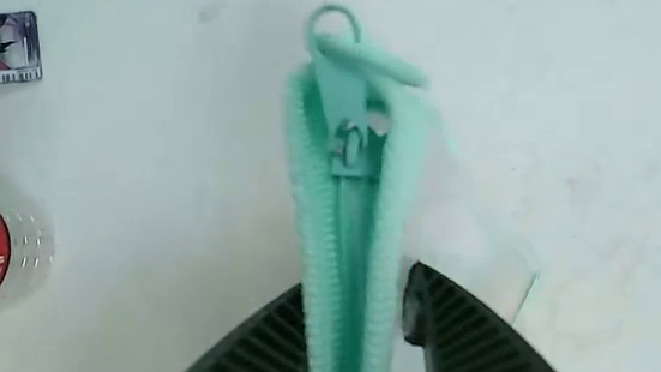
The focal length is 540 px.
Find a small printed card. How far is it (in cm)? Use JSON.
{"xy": [19, 41], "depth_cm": 34.9}
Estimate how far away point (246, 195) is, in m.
0.312
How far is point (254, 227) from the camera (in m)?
0.311
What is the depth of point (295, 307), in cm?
11.6
